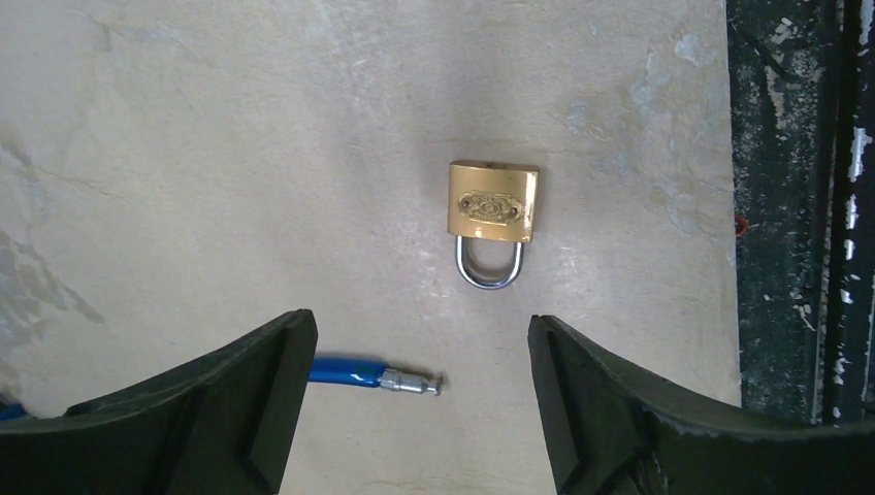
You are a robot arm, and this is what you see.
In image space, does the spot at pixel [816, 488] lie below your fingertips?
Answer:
Yep
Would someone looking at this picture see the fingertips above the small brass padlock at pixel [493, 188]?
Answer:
Nope
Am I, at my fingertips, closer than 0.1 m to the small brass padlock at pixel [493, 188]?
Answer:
Yep
